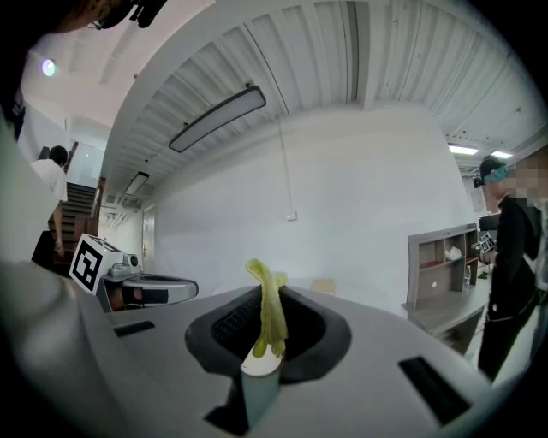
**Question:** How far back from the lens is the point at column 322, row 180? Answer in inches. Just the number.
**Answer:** 44.4

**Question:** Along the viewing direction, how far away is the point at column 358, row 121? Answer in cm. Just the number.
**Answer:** 104.6

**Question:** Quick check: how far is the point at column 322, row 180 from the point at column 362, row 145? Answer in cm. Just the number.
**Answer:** 57.3

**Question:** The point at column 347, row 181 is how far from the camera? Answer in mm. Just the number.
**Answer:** 1045

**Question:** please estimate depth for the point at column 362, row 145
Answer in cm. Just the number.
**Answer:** 101.6

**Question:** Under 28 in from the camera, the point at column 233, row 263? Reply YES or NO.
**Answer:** NO.

